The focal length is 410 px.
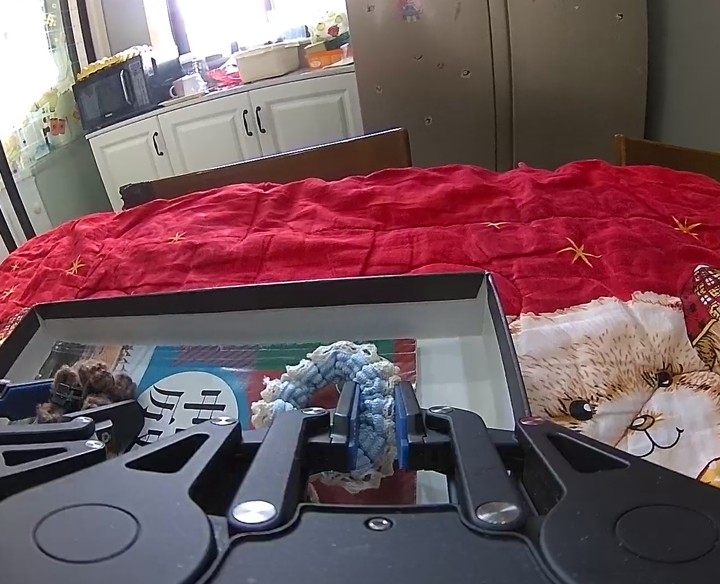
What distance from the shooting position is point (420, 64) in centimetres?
104.3

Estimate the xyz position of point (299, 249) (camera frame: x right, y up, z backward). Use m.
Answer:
(-0.046, 0.032, -0.313)

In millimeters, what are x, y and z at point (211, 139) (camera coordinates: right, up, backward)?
(-635, 643, -1600)

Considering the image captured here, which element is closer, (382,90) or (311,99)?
(382,90)

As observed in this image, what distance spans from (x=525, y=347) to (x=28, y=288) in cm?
48.7

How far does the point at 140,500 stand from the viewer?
0.176 feet

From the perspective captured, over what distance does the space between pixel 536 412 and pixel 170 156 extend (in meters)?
1.874

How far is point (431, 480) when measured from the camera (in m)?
0.146

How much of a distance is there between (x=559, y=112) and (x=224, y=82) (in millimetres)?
1363

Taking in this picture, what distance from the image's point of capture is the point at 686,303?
196 millimetres

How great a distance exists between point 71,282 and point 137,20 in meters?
2.092

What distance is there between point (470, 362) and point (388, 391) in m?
0.067

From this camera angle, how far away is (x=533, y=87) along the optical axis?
1028mm

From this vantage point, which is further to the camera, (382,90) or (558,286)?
(382,90)

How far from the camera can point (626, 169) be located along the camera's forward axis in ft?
1.182

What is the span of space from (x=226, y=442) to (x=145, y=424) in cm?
14.9

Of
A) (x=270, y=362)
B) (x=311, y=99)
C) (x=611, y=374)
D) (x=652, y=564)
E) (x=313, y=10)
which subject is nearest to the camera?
(x=652, y=564)

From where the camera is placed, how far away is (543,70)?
3.257 ft

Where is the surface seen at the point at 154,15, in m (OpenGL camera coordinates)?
(-1.085, 1.427, -1.598)

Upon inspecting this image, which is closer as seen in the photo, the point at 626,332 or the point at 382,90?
the point at 626,332

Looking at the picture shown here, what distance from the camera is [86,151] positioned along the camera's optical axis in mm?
1748

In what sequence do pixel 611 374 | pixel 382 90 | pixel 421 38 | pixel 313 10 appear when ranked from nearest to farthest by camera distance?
pixel 611 374
pixel 421 38
pixel 382 90
pixel 313 10

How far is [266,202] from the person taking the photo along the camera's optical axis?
1.286 ft
